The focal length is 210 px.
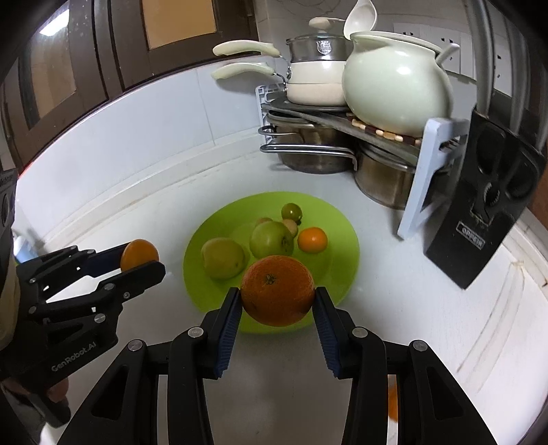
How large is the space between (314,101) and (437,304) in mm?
351

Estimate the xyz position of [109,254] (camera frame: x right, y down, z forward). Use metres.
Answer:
(-0.134, 0.016, 0.128)

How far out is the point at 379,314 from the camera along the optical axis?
0.19 metres

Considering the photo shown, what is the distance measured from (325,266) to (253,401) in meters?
0.16

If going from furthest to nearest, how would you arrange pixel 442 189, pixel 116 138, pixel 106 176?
pixel 106 176
pixel 116 138
pixel 442 189

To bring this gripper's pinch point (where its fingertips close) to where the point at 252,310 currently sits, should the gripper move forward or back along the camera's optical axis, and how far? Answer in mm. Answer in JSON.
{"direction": "back", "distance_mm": 28}

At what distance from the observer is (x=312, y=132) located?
0.33 metres

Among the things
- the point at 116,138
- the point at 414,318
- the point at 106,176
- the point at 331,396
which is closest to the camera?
the point at 331,396

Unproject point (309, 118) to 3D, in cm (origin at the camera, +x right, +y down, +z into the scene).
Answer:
(5.1, -18.5, 29.6)

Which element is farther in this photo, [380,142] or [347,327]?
[380,142]

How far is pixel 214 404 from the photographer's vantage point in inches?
5.71

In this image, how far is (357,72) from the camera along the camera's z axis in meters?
0.18

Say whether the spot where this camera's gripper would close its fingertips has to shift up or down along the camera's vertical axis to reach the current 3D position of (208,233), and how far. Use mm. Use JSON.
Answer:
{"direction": "up", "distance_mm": 39}

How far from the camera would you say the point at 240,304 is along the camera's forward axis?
10.5 cm

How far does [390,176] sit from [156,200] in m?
0.46

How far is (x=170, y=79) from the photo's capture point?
306mm

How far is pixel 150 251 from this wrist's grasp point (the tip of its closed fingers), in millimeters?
99

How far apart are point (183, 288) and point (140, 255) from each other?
128mm

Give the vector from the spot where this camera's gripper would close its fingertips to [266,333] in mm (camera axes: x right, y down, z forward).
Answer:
(-12, 54, 51)

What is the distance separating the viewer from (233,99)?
0.40m

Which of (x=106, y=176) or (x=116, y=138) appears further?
(x=106, y=176)

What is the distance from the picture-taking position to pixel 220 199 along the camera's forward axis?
37.3 cm

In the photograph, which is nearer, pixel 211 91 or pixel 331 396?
pixel 331 396

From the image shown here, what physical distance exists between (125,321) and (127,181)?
0.34 metres

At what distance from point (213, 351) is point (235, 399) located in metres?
0.14

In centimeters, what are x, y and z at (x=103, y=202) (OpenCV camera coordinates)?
(-41.4, -7.9, 37.1)

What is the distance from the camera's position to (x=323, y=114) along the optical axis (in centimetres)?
28.8
